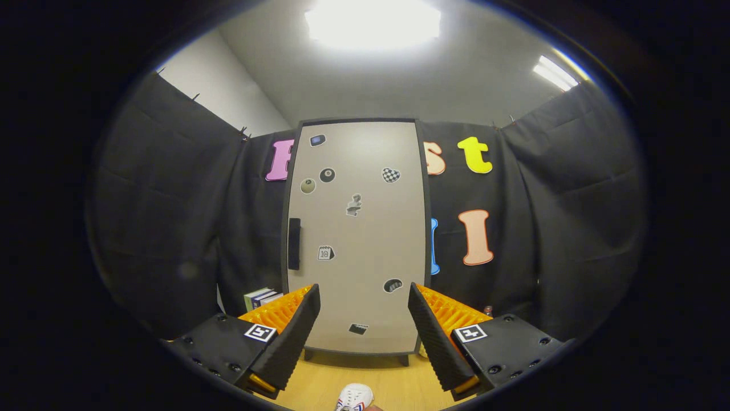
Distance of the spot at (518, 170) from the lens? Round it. 80 centimeters
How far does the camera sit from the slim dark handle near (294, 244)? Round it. 45 centimeters
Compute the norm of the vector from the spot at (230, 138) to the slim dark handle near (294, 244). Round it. 133 centimeters
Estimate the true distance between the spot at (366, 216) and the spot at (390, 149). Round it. 22 centimeters
